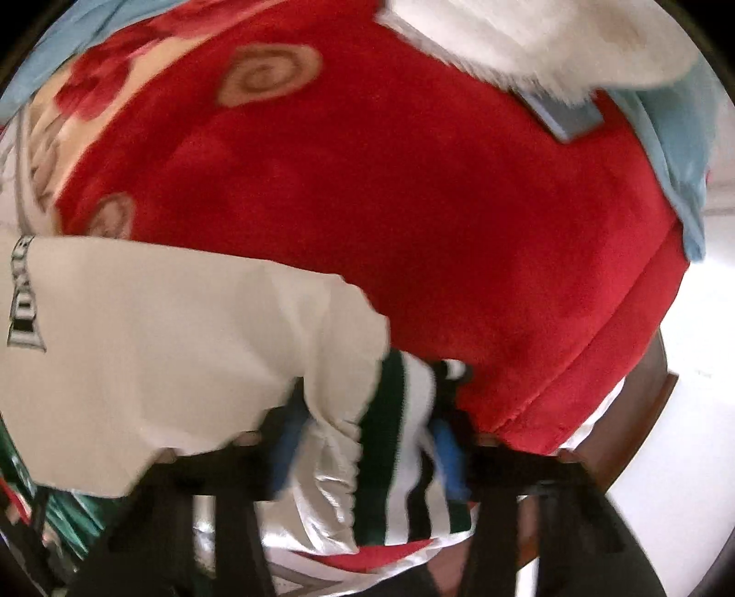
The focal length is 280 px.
Input: distance from camera to the surface at (328, 398)?
Output: 93 millimeters
Input: How far from the camera would you say the surface at (367, 439) is?
Output: 91 millimeters
Input: From the surface at (339, 363), how far is the surface at (359, 329)?
Output: 14 millimeters
Input: If I'm looking through this camera, how far away is the surface at (363, 484)?
Output: 87 millimeters
Input: Depth of the surface at (339, 363) from the viewer?
Output: 96 millimeters
Input: So how far away from us is the surface at (353, 508) in this picture?
Output: 84 millimeters
Input: From the viewpoint of this shot, is the surface at (359, 329) under 200 millimeters away?
Output: Yes
Input: Range to the surface at (380, 481)?
Output: 87 millimeters
